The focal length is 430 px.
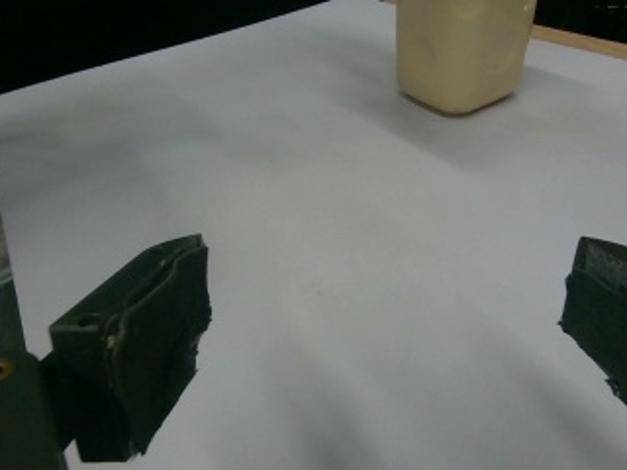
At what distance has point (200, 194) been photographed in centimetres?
29.1

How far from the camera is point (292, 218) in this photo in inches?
10.25

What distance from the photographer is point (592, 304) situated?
0.264 feet

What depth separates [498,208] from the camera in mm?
243

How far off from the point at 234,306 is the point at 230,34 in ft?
1.448

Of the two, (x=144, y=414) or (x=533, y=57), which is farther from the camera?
(x=533, y=57)

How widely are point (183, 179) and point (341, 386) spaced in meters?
0.198

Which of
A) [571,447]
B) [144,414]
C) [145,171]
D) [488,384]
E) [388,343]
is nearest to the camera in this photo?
[144,414]

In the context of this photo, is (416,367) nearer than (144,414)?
No

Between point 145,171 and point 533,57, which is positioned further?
point 533,57

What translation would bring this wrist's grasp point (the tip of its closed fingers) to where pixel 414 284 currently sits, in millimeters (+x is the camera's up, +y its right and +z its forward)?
(-17, 34, 99)

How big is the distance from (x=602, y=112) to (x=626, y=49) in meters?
0.199

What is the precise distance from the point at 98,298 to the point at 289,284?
0.153m

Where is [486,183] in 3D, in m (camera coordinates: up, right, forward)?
(0.033, 0.110, 0.262)

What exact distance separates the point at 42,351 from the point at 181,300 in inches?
6.83

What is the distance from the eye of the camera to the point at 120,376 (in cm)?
6.5

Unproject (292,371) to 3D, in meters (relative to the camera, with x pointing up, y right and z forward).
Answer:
(-0.059, -0.009, 0.185)

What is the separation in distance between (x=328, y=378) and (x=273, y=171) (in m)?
0.165

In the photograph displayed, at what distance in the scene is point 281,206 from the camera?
0.888 ft

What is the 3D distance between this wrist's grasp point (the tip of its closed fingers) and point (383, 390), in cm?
8.3

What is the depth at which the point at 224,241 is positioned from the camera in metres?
0.253

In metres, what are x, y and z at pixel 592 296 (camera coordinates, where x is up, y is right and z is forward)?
(-0.012, 0.055, 0.080)

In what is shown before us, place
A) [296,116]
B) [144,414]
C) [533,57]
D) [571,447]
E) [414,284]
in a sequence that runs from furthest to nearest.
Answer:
1. [533,57]
2. [296,116]
3. [414,284]
4. [571,447]
5. [144,414]

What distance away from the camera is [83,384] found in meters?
0.065

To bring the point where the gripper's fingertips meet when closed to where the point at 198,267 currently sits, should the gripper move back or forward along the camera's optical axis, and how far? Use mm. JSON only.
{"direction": "back", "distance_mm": 23}

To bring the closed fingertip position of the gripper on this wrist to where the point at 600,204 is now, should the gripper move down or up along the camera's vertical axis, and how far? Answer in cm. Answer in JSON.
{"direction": "up", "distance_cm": 2.6}

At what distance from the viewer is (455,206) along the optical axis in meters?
0.249
